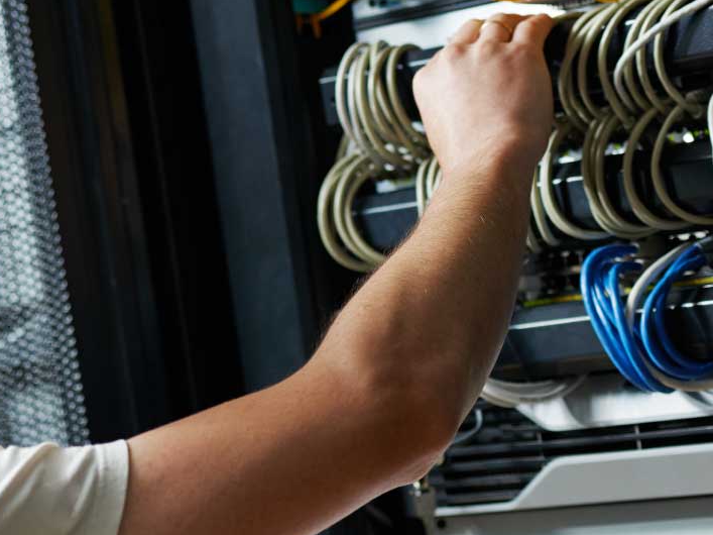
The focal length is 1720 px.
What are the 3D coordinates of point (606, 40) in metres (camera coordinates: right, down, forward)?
(0.20, -0.18, 1.40)

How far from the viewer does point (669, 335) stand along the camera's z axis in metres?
1.46

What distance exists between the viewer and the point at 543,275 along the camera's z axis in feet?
5.17

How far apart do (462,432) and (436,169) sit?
10.1 inches

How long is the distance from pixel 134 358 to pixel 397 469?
29.9 inches

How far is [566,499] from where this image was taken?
5.10 ft

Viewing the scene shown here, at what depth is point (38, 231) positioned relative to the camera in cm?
160

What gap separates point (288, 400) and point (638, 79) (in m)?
0.62

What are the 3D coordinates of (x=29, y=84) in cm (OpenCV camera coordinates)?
(-30, -17, 159)

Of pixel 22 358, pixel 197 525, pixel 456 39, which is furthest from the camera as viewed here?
pixel 22 358

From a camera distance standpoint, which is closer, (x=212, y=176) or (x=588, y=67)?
(x=588, y=67)

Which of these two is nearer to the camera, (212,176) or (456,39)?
(456,39)

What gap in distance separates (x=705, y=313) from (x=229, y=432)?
0.66 metres

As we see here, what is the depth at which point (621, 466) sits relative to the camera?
1527 mm

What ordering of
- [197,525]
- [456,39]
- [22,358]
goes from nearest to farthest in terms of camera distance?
1. [197,525]
2. [456,39]
3. [22,358]

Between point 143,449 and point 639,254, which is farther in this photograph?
point 639,254

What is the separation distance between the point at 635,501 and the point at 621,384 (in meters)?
0.11

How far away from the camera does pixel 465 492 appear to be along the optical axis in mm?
1620

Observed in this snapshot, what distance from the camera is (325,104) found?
5.26 feet

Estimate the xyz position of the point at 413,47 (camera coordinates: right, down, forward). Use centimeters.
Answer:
(5, -20, 155)

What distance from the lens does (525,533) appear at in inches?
62.8

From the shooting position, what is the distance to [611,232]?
58.2 inches

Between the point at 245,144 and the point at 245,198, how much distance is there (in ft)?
0.17
